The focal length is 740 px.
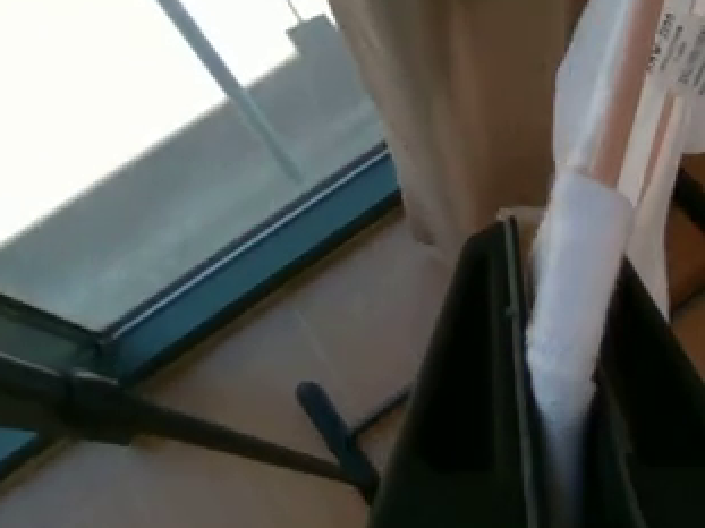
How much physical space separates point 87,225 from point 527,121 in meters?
0.660

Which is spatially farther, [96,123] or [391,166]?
[391,166]

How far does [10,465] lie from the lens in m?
1.351

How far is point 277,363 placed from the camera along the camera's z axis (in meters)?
1.357

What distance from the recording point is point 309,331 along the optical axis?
1.363m

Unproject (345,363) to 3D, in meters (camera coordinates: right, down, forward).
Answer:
(-0.008, 0.173, 1.324)

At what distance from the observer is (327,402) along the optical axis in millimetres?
1283

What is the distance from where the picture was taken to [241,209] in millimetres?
1332

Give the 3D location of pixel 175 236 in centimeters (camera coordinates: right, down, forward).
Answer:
(-28.5, -4.5, 130.5)

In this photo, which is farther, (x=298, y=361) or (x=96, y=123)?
(x=298, y=361)

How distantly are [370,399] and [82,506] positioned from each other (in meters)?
0.495

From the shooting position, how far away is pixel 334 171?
138.8 cm

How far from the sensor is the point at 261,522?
1223mm

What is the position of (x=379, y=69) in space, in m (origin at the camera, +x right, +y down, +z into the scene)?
(0.028, -0.188, 0.725)

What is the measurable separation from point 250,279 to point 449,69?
2.243 feet

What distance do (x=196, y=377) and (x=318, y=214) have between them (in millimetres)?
363

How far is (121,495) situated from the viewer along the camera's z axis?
1.292m

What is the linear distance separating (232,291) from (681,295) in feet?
2.581

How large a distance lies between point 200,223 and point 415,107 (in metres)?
0.625

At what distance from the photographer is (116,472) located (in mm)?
1307
